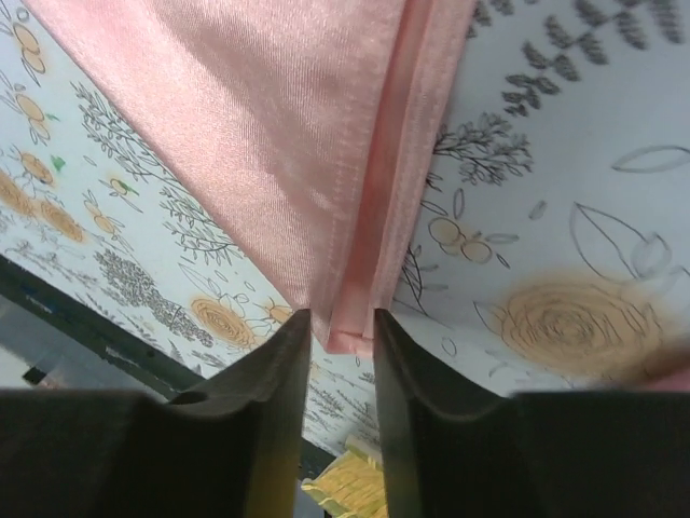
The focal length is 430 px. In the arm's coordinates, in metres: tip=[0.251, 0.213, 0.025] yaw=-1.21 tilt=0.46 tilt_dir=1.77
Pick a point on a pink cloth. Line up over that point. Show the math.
Pink cloth: pixel (293, 112)
Spot straight below the gripper: (346, 309)
Offset right in the picture ≈ -0.013 m
Offset up in the picture ≈ 0.073 m
Picture right, in the arm's axes = (cos(yaw), sin(yaw)) = (cos(-1.21), sin(-1.21)) = (0.353, -0.936)
Picture up, in the arm's axes = (-sin(yaw), cos(yaw)) = (0.936, 0.353)
Move = offset right × picture right + offset up × picture up = -0.013 × (0.353, -0.936) + 0.073 × (0.936, 0.353) = (0.064, 0.038) m
Target = tip + move = (0.251, 0.213) + (0.064, 0.038) = (0.315, 0.251) m
Length of the move = √(0.064² + 0.038²) = 0.074 m
Lined up before the move (within 0.02 m)? 0.074 ≥ 0.02, so no
